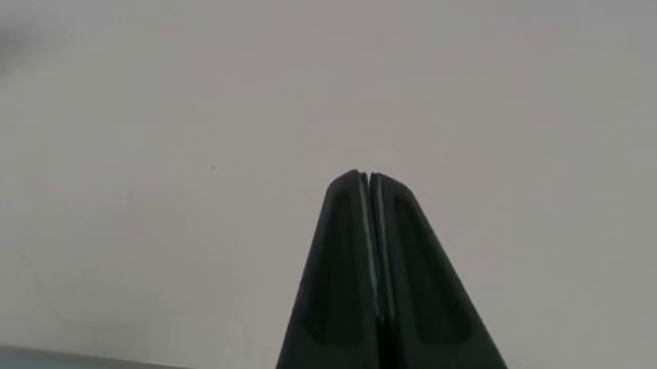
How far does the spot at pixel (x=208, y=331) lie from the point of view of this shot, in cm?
30.2 centimetres
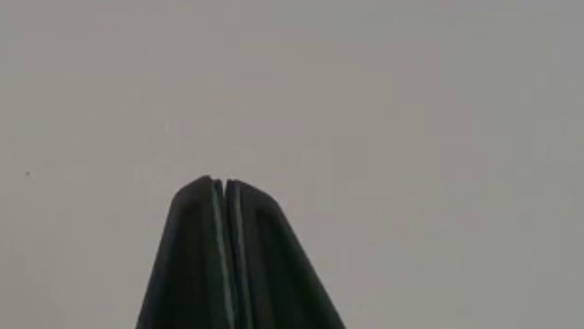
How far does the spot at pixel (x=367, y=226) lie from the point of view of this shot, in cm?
37.3 centimetres
